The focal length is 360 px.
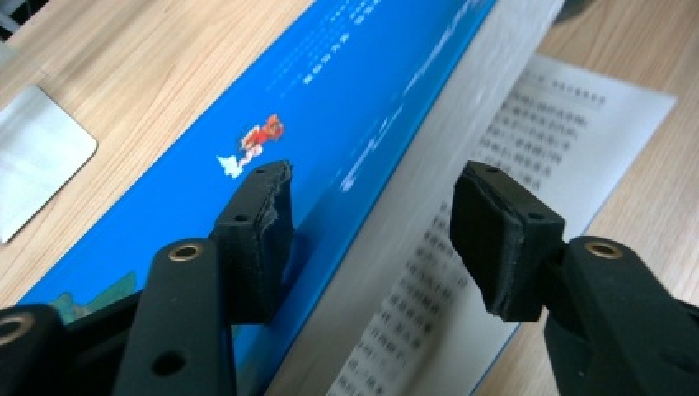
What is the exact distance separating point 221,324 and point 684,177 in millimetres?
170

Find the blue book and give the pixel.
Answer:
[345,108]

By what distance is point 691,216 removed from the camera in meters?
0.130

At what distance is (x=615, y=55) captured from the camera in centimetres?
16.5

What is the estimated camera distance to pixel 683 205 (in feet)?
0.432

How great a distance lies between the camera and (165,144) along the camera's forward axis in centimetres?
22.5

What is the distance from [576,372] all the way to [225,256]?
0.228 ft

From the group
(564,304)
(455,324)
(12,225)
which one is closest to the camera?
(564,304)

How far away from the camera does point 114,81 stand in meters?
0.272

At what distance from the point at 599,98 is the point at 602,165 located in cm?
3.5

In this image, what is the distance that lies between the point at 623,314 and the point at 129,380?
69mm

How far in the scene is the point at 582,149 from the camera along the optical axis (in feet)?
0.495

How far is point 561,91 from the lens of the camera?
16.5 centimetres

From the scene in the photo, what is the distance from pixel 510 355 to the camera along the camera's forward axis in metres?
0.127

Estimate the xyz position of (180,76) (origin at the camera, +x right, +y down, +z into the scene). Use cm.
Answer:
(-11.9, -8.6, 25.1)

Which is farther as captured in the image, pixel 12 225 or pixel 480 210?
pixel 12 225

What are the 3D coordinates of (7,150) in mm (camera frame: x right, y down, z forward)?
(-259, -36, 269)

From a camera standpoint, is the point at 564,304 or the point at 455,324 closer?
the point at 564,304
